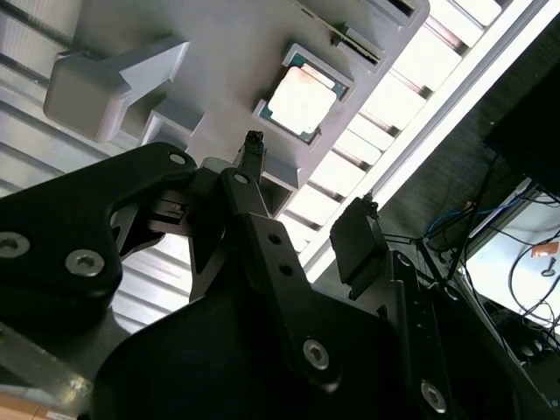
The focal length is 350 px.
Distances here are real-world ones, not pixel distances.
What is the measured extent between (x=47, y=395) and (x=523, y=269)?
1.608 meters

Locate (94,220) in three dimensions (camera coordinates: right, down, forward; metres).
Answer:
(-0.039, 0.003, 0.073)

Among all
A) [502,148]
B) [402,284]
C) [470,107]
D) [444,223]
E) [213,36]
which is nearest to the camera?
[402,284]

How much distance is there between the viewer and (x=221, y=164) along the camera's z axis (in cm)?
12.2

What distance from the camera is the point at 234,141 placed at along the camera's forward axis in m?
0.302

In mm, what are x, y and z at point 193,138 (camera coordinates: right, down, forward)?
(-73, -61, 302)

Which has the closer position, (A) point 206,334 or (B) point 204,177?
(A) point 206,334

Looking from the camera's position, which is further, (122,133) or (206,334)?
(122,133)

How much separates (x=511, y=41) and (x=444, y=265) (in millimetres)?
1261

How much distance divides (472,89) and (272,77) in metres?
0.164

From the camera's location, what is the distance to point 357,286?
5.06 inches

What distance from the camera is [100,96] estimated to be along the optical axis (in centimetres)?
14.5

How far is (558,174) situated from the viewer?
0.882 m

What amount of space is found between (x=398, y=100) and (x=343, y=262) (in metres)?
0.199

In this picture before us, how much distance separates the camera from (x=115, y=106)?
5.87 inches

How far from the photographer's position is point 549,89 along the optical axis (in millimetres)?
1029

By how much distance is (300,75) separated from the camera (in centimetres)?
25.9

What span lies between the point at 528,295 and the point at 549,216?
0.397 m

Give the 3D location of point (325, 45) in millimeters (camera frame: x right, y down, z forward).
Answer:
(35, -123, 260)

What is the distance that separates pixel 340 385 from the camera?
6.3cm

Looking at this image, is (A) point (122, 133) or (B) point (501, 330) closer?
(A) point (122, 133)

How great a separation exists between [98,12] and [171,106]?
82 millimetres

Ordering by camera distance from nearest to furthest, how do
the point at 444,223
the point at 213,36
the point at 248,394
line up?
the point at 248,394
the point at 213,36
the point at 444,223
